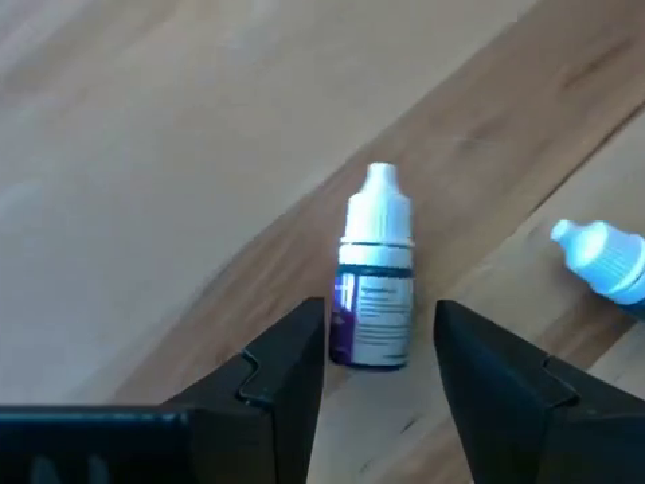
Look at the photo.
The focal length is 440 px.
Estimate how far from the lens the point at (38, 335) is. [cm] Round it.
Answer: about 11 cm
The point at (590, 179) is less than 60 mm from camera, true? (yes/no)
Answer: no
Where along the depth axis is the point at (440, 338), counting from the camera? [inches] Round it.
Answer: about 4 in
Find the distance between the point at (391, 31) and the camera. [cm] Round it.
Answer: about 12 cm
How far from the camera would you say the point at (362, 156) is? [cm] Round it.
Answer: about 12 cm
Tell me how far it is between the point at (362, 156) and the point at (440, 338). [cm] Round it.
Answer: about 5 cm
